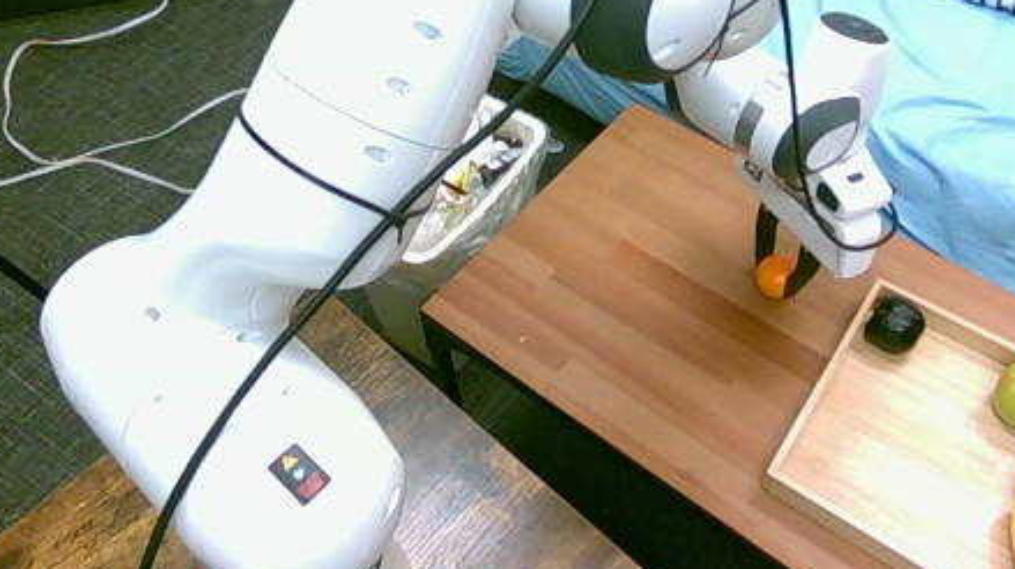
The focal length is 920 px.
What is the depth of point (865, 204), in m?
0.902
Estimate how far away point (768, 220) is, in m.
1.053
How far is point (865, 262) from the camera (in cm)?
93.9
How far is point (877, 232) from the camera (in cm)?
92.5
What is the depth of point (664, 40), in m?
0.472
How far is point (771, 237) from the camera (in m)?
1.064
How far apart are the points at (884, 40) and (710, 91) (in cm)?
16.6
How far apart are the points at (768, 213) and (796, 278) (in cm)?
7.9
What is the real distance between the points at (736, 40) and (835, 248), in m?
0.379
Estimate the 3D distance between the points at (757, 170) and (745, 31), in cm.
42.6
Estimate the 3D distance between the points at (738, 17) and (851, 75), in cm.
26.8
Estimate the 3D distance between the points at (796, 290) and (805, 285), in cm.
1.2
